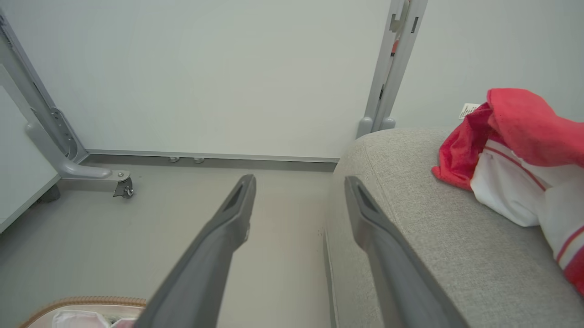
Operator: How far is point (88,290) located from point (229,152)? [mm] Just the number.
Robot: 543
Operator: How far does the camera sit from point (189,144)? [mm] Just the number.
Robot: 798
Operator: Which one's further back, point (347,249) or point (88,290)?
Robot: point (88,290)
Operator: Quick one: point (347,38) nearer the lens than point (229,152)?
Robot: Yes
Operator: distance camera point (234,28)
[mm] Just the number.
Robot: 560
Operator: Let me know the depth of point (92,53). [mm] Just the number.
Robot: 604
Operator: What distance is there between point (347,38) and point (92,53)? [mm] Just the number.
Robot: 701
